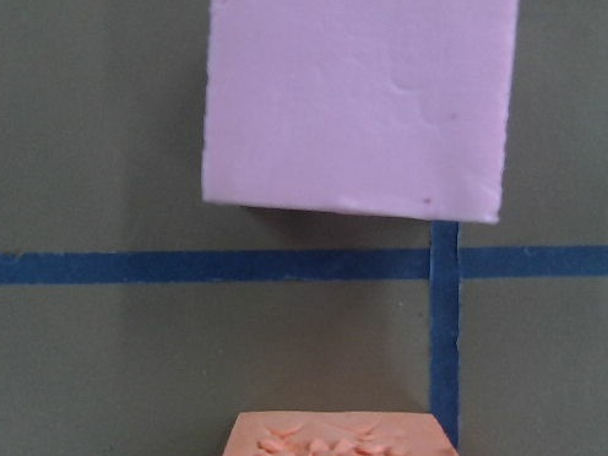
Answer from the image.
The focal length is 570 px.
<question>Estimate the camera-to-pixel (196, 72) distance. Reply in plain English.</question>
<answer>It's about 0.173 m away.</answer>
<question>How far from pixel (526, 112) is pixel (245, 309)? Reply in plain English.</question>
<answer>That's roughly 0.105 m.</answer>
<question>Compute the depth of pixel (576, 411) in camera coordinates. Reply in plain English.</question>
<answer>That's 0.176 m.</answer>
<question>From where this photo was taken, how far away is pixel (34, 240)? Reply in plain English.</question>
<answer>Depth: 0.174 m.</answer>
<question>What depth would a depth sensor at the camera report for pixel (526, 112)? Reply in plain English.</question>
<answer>Somewhere near 0.174 m.</answer>
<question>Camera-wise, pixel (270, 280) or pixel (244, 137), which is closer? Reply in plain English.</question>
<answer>That's pixel (244, 137).</answer>
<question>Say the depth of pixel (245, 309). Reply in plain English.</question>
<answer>0.175 m.</answer>
